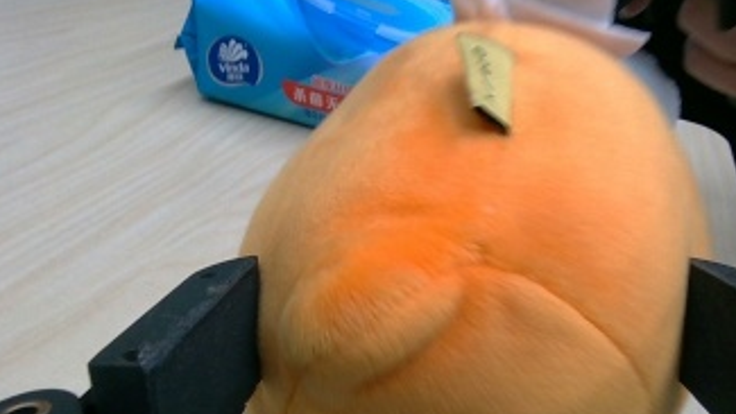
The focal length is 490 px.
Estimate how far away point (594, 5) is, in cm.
11.5
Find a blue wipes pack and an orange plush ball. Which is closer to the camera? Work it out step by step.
Blue wipes pack: pixel (284, 39), depth ≈ 26.4 cm
Orange plush ball: pixel (474, 252), depth ≈ 7.2 cm
Comparison: 7.2 < 26.4
Closer: orange plush ball
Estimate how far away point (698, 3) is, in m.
0.17
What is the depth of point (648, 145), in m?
0.08
